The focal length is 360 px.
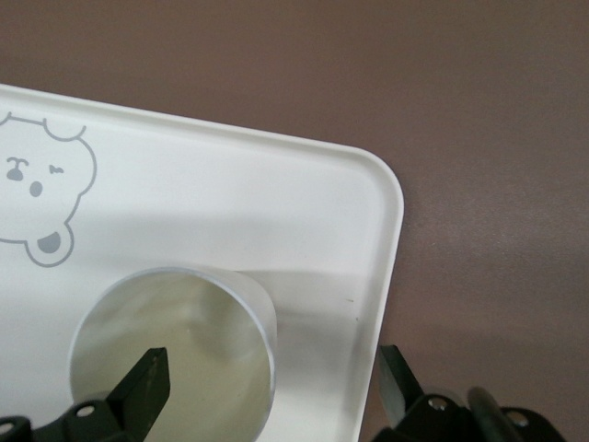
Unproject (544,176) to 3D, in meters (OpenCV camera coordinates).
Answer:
(0.142, -0.026, 0.202)

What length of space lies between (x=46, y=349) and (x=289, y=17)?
253 millimetres

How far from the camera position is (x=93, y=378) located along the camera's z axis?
0.141 metres

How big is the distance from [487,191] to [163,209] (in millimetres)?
191

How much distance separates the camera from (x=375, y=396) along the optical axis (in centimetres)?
20.4

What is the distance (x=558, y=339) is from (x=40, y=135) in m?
0.332

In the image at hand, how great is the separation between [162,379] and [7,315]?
149 millimetres

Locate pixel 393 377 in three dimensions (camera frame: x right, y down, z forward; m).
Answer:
(0.034, 0.054, 0.124)

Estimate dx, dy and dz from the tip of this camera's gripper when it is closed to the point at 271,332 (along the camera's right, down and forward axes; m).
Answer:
(-0.001, -0.009, 0.001)

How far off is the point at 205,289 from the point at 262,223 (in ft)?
0.168

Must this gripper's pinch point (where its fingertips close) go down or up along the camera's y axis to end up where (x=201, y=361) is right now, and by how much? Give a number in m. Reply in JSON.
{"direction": "down", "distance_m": 0.019}

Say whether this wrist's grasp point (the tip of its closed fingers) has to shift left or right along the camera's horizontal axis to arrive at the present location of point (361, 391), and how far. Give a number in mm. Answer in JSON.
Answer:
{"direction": "right", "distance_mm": 47}

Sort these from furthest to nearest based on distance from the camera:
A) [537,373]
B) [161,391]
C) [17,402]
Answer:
[17,402], [537,373], [161,391]

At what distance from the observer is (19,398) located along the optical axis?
21.8 centimetres

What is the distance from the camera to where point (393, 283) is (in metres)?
0.206

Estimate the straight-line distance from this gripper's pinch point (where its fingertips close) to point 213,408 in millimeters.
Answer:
46

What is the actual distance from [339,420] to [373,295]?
0.074m

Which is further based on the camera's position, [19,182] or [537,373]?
[19,182]

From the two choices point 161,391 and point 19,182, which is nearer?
point 161,391

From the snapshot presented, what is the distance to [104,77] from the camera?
0.730 feet

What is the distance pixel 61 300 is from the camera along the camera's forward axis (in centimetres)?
21.8

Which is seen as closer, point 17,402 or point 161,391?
point 161,391

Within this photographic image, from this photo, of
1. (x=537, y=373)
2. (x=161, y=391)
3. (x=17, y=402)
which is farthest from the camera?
(x=17, y=402)

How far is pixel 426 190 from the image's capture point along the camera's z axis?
20.6cm

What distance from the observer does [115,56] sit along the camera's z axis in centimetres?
22.2

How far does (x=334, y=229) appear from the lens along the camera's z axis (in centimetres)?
20.5

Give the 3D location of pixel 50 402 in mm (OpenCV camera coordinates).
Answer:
(-151, 111, 217)
